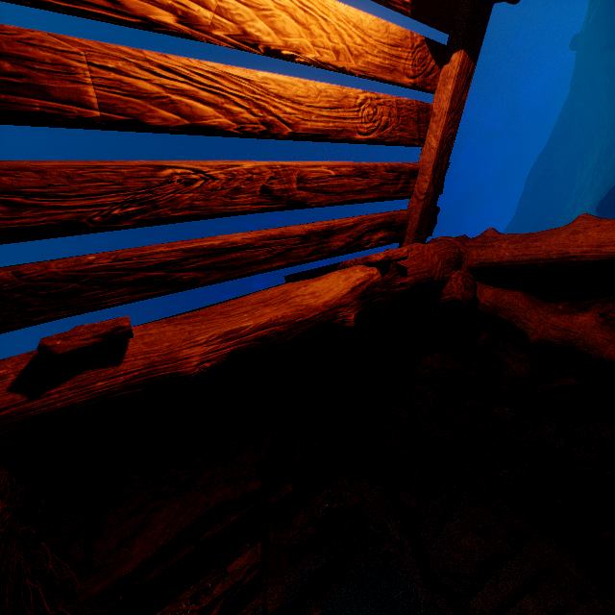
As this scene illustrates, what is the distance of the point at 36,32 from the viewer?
46.5 inches

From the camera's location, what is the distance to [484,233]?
3.18m

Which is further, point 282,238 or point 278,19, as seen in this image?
point 282,238

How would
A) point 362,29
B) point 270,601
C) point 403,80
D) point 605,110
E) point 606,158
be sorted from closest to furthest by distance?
1. point 362,29
2. point 403,80
3. point 270,601
4. point 606,158
5. point 605,110

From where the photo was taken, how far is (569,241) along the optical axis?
2.53m

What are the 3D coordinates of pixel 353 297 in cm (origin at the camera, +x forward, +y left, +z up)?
(232, -35, 8)

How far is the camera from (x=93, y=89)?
135 centimetres

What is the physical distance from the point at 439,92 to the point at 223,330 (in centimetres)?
269

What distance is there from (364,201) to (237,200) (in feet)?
4.03

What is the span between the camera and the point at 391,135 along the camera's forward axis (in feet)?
8.36

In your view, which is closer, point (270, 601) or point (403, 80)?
point (403, 80)

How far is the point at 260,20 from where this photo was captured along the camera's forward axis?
1.62 metres

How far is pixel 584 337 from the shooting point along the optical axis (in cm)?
262

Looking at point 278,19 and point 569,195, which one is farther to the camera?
point 569,195

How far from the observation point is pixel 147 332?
1.61 metres

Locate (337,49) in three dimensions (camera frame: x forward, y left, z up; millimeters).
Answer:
(1948, -192, 1635)

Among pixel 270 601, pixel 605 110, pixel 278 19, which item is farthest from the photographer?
pixel 605 110

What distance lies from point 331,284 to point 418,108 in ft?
5.63

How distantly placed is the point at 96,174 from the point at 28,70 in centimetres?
41

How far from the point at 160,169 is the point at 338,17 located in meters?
1.43

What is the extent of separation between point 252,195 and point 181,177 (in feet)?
1.51

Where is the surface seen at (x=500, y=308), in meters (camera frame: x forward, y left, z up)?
(3.12, -1.96, -0.01)

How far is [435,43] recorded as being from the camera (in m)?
2.41
